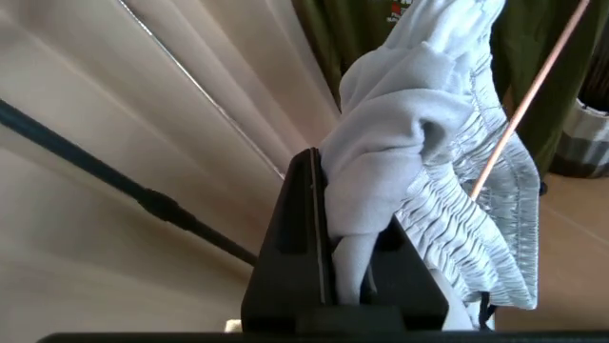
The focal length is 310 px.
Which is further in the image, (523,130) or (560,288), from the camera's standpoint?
(560,288)

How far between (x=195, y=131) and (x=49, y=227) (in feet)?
1.106

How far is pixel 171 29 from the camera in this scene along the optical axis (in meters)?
0.540

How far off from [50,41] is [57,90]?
0.258 feet

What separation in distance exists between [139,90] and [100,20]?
0.124m

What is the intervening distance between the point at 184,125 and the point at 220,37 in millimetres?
191

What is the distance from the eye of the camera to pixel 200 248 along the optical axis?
33.49 inches

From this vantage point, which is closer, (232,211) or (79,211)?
(79,211)

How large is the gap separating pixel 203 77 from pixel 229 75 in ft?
0.175

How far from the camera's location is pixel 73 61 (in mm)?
501

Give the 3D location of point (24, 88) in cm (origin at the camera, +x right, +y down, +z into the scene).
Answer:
(-43.7, -13.6, 49.3)

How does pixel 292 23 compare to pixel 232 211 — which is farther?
pixel 232 211

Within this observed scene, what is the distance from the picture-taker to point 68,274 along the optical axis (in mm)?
680

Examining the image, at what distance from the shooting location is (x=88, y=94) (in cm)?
53.6

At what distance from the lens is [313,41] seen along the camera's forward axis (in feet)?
2.245

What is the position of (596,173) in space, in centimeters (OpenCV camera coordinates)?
(91.0, 0.1, 94.3)

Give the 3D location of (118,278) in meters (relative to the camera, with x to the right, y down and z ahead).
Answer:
(-0.440, 0.256, 0.752)

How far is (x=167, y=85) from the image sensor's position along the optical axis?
59.2 cm

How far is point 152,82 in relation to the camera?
577 mm

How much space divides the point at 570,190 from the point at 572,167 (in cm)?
10.8

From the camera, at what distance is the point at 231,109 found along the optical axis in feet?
2.216
